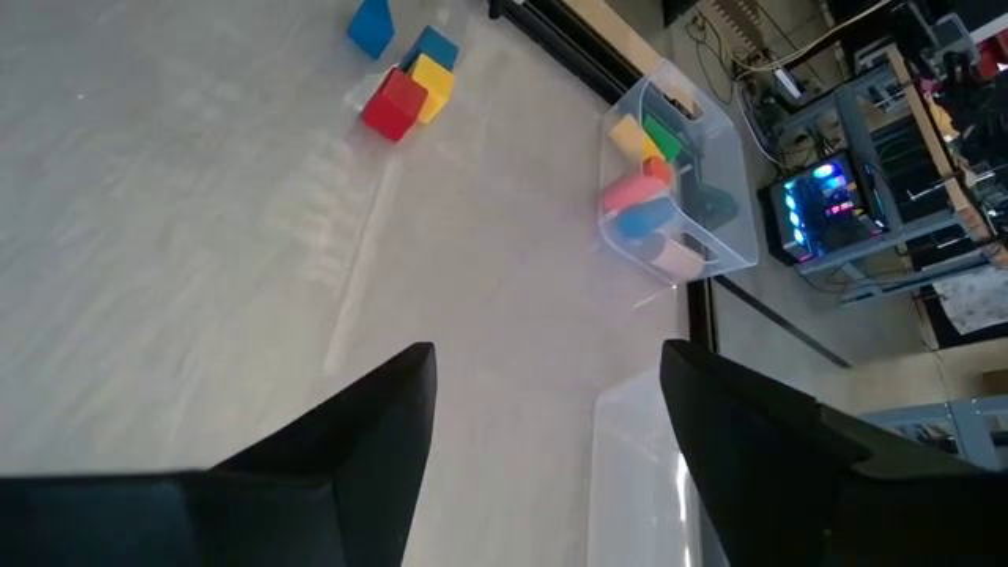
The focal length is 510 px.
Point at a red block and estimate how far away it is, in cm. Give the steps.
Location: (394, 107)
Edges: (378, 130), (413, 80)
Apparent span = sqrt((413 - 378)^2 + (130 - 80)^2) = 61 px
Actual span ≈ 4.2 cm
Depth = focal length * actual span / apparent span = 510 * 4.2 / 61 = 35.1 cm
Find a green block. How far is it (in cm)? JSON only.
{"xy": [663, 139], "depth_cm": 55.1}
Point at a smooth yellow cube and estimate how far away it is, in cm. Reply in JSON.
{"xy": [429, 73], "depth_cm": 35.9}
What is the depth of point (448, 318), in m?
0.336
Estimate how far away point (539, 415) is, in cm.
35.3
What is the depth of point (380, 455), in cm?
7.0
